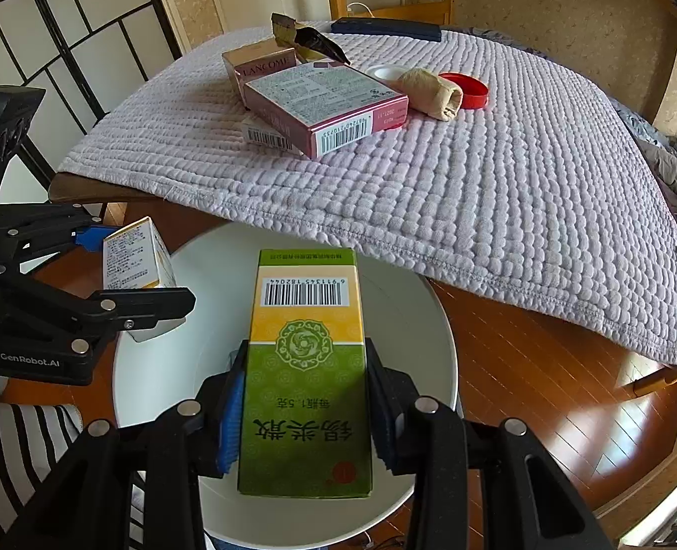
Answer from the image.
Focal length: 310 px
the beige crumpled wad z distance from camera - 18.7cm
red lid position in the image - (467,88)
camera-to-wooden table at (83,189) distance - 21.8cm
